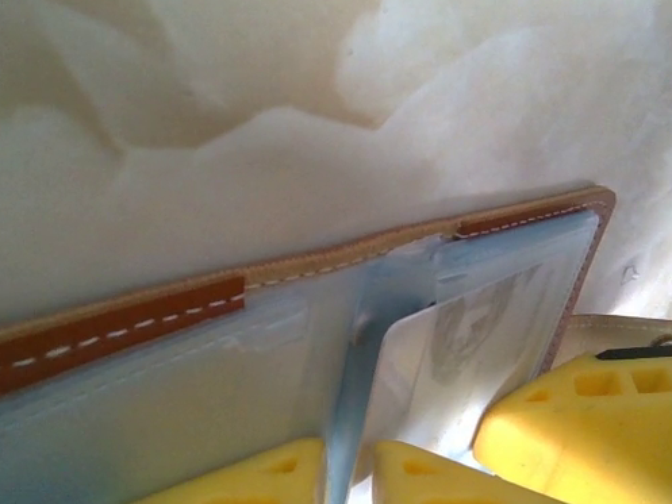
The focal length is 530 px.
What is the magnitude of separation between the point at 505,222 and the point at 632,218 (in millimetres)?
70

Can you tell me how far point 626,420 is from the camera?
11.3cm

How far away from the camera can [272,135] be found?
0.06 metres

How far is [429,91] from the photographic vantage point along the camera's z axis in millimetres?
77

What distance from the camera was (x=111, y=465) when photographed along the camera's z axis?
0.07m

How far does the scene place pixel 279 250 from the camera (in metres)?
0.07

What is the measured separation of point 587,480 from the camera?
11.8cm

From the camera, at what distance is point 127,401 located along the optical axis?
66mm

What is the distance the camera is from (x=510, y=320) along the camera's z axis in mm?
113

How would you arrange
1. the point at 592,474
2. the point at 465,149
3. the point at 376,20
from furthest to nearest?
the point at 592,474 > the point at 465,149 > the point at 376,20

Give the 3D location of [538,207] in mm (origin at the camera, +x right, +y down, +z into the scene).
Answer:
(42, -9, 111)

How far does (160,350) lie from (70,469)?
0.02m

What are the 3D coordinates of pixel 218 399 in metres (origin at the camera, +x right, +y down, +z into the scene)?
(-0.016, 0.021, 0.074)

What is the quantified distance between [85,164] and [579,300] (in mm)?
141

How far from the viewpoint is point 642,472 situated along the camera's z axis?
11.5 cm

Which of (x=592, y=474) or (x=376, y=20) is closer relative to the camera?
(x=376, y=20)

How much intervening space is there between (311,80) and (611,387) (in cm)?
10.7

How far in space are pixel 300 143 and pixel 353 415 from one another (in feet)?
0.16

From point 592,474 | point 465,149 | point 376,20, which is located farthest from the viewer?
point 592,474

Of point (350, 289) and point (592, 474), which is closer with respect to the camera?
point (350, 289)

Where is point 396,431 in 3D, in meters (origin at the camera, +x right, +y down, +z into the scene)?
(0.012, 0.034, 0.100)

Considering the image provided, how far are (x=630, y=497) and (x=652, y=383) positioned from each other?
27mm
